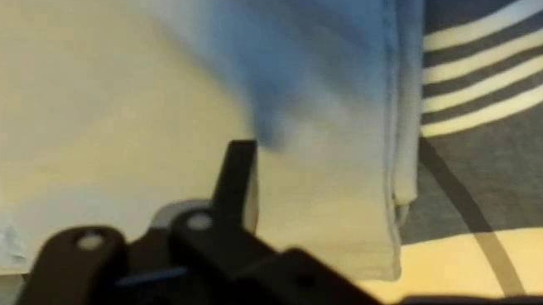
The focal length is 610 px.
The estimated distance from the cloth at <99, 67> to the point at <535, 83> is 13.4 cm.
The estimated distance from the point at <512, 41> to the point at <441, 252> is 10.7 cm.
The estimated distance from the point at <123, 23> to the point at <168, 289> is 9.2 cm.
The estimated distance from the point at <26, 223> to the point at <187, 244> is 17.5 cm.
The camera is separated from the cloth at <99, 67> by 19.2 cm.
